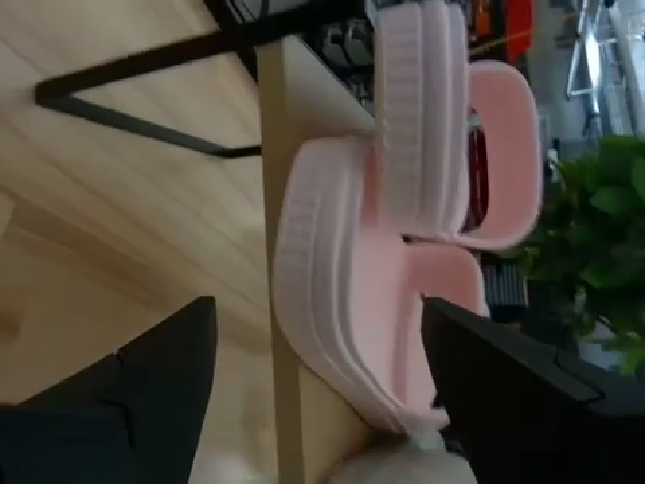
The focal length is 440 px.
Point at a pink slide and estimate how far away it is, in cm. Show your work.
Pixel: (378, 188)
Edges: (330, 384), (469, 65)
Span in the image = sqrt((469 - 330)**2 + (384 - 65)**2) = 348 px
Physical span ~ 12.6 cm
Depth = focal length * physical span / span in the image = 440 * 12.6 / 348 = 15.9 cm
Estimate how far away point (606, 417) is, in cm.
5.4
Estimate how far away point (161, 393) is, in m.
0.070
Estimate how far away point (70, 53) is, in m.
0.258
